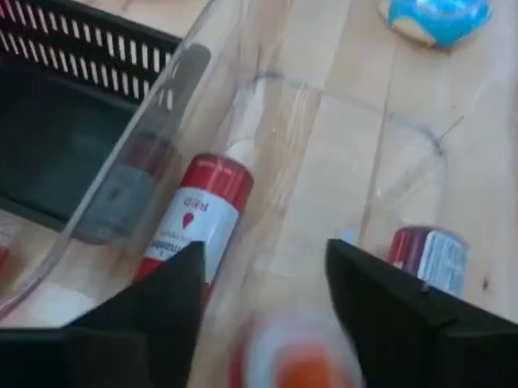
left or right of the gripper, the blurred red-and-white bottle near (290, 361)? right
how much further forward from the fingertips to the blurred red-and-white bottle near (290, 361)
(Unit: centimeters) 4.2
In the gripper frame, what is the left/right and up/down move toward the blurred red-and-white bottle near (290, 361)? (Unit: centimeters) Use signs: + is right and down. 1.6, 8.4
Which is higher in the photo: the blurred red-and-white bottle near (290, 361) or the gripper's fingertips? the gripper's fingertips
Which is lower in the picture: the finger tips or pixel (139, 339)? pixel (139, 339)
